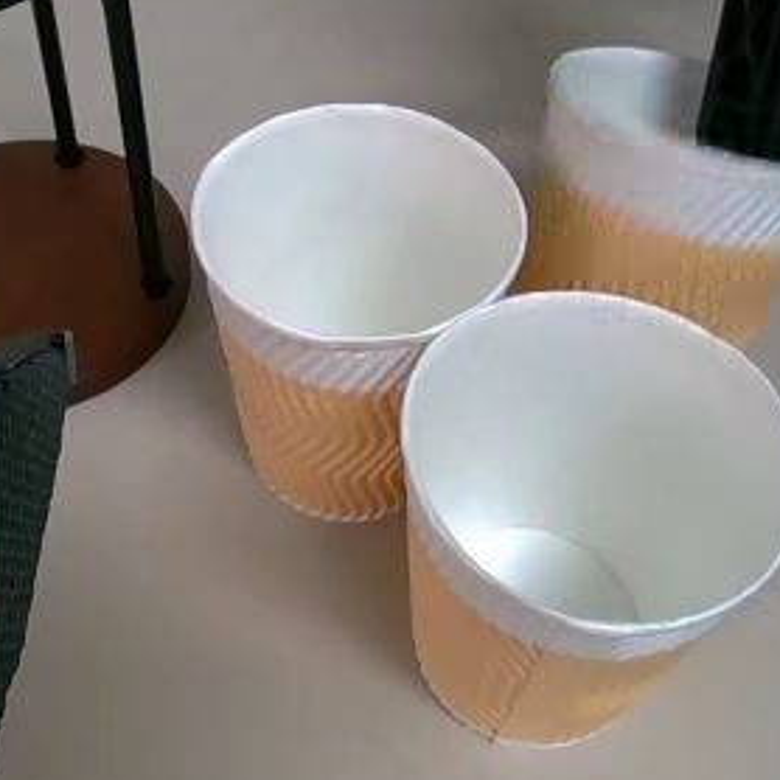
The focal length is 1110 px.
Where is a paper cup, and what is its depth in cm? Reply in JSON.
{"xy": [604, 461], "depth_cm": 23.9}
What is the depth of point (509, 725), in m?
0.224
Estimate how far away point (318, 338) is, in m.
0.211
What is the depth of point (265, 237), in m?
0.260
